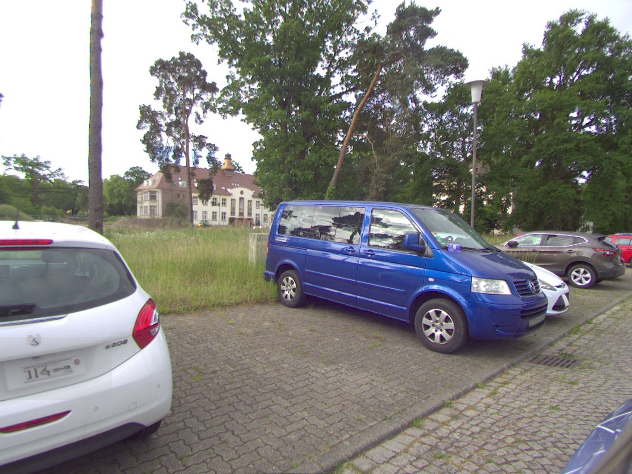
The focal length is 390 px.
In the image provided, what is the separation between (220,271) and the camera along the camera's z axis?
8459 mm

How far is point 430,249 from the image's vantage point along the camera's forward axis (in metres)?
5.28

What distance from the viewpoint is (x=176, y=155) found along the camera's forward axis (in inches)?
1922

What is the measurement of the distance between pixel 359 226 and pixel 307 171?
3077 centimetres

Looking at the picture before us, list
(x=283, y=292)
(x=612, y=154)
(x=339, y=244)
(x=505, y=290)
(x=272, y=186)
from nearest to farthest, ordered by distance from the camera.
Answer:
(x=505, y=290), (x=339, y=244), (x=283, y=292), (x=272, y=186), (x=612, y=154)

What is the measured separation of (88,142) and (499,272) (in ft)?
45.5

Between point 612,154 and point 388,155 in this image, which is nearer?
point 388,155

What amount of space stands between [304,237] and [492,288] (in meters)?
3.20

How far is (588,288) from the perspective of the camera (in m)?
11.5

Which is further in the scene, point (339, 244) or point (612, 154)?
point (612, 154)

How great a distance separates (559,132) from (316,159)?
29184 millimetres

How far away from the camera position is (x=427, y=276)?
5284mm

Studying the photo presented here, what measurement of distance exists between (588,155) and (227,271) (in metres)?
46.4

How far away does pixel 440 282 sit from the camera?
516 centimetres

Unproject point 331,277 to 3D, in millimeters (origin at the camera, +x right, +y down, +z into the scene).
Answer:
(246, 632, 6474)

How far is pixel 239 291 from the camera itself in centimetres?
760

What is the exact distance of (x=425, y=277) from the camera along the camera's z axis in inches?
209

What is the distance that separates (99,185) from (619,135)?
5213cm

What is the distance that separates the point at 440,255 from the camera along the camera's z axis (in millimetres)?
5206

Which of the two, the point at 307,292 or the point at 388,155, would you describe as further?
the point at 388,155

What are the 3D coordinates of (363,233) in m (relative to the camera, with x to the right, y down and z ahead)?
(0.73, -0.05, 6.14)

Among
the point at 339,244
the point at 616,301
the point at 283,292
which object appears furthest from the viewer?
the point at 616,301

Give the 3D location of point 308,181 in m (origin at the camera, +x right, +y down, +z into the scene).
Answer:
(-0.78, -5.41, 39.98)
